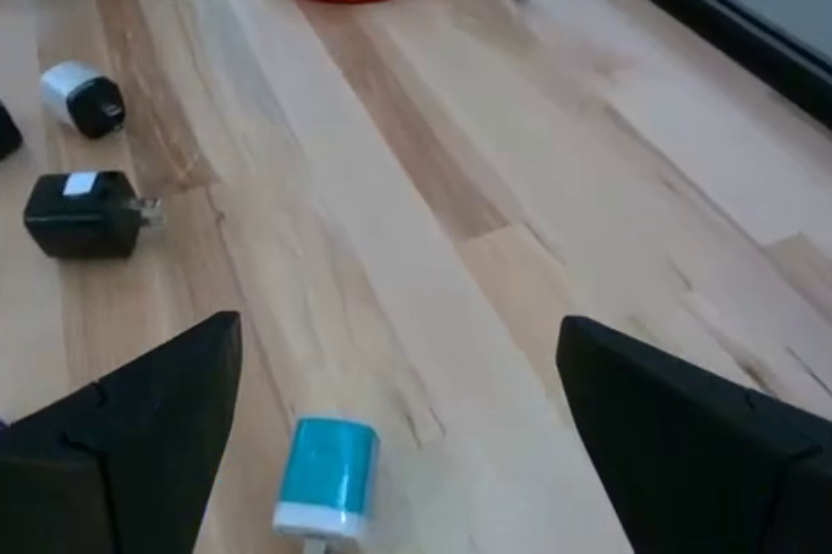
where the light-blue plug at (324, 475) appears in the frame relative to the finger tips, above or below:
below
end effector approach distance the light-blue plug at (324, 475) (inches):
2
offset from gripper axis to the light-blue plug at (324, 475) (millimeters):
left: 18 / down: 75
